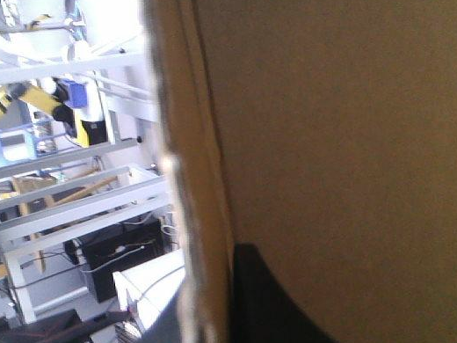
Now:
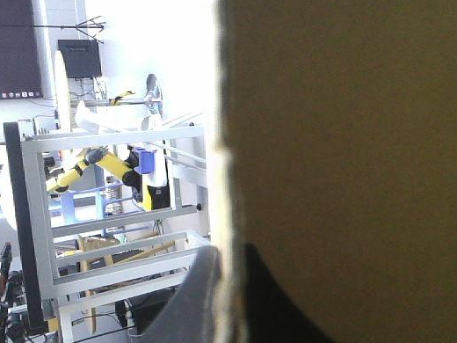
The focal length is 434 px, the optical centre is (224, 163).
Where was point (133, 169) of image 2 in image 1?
[62, 103]
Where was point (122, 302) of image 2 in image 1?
[71, 242]
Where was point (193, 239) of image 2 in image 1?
[137, 173]
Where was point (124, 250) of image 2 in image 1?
[64, 188]
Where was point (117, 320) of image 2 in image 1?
[68, 259]
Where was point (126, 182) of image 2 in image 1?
[56, 118]
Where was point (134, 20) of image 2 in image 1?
out of view
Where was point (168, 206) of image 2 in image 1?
[106, 140]
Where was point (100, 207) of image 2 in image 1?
[31, 146]
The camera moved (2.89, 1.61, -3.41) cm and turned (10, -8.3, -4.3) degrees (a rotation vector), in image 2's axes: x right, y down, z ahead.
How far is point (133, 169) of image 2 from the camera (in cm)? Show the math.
Same point in image 1: (62, 103)
Lens distortion: small
Corrected for the turn = (62, 103) rotated by (-10, 8.3, 4.3) degrees = (134, 171)
Shift in y = 171 - 169 = 2 px, too small to triangulate
Estimated depth ~ 476.7 cm
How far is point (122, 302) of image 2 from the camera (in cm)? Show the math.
Same point in image 1: (71, 242)
Lens distortion: small
Corrected for the turn = (71, 242) rotated by (-10, 8.3, 4.3) degrees = (125, 309)
Shift in y = 309 - 302 = 7 px, too small to triangulate
Estimated depth ~ 278.4 cm
